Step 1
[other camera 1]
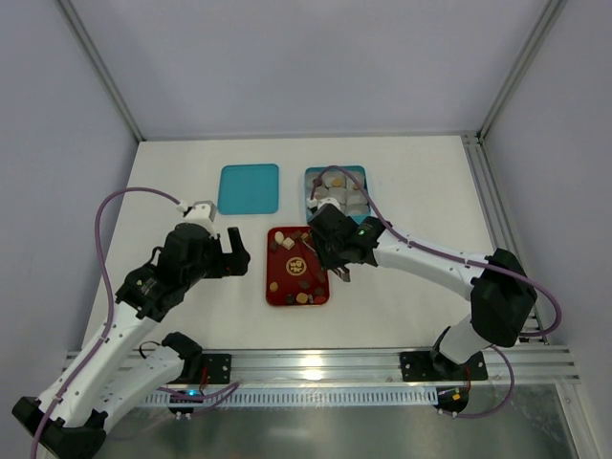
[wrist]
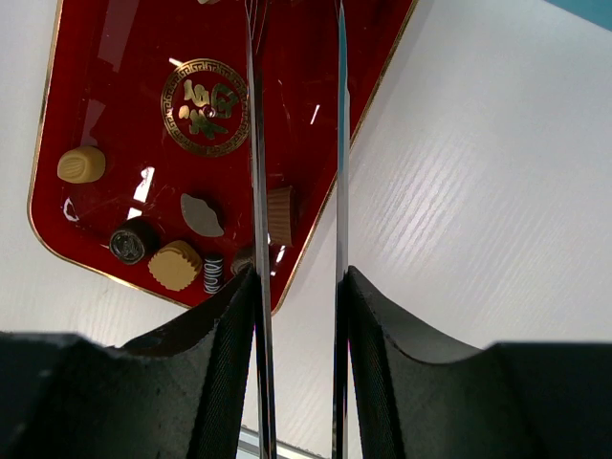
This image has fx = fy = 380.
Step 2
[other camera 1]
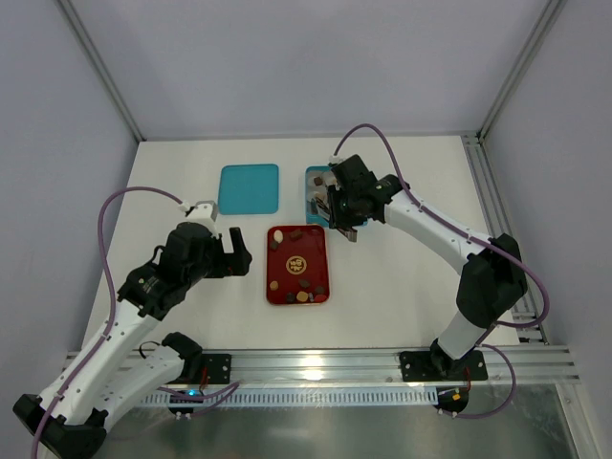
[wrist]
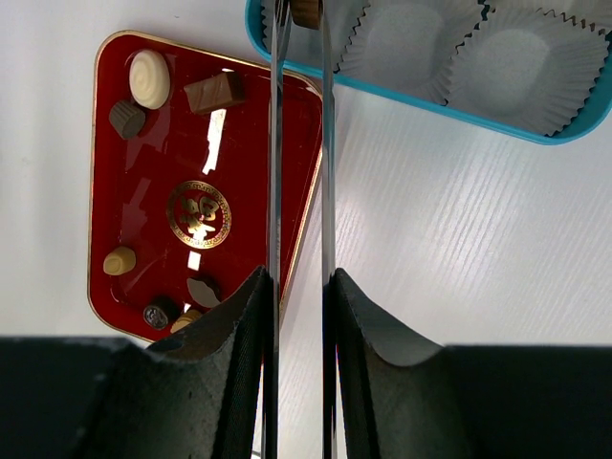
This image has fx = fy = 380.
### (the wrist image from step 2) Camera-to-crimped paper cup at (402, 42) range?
Around 22.7 centimeters.

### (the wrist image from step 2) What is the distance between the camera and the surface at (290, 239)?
Around 28.0 centimeters.

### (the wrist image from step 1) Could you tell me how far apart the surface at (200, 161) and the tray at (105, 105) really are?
Around 6.4 centimeters.

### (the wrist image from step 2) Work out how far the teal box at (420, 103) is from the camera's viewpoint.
Around 18.8 centimeters.

